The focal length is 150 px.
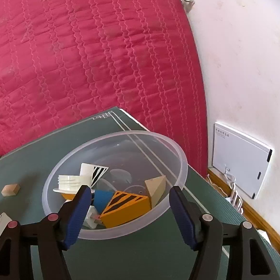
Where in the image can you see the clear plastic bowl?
(129, 133)

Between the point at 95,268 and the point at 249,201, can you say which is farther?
the point at 249,201

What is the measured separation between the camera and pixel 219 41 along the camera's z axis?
527 millimetres

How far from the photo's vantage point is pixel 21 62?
1.347ft

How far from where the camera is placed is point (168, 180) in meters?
0.213

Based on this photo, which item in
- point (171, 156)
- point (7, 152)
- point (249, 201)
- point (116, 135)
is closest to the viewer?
point (171, 156)

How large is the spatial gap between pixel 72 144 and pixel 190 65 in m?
0.687

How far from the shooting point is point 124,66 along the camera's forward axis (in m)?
0.588

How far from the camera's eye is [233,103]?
0.633 meters

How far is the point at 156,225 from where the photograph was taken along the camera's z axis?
0.154m

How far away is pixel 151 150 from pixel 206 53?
68.9 cm

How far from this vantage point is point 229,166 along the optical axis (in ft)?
2.554

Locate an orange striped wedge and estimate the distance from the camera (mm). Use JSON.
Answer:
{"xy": [126, 209], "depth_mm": 150}

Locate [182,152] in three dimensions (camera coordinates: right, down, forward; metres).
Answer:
(0.063, 0.018, 0.212)

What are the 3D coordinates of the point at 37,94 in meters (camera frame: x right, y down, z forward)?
(-0.429, -0.203, 0.495)

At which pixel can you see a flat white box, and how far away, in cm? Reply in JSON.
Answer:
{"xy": [241, 163], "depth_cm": 67.2}

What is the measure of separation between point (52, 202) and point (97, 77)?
1.751 feet

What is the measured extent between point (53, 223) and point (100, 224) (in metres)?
0.111

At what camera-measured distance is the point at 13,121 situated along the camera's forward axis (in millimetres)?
483

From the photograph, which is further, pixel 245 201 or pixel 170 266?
pixel 245 201
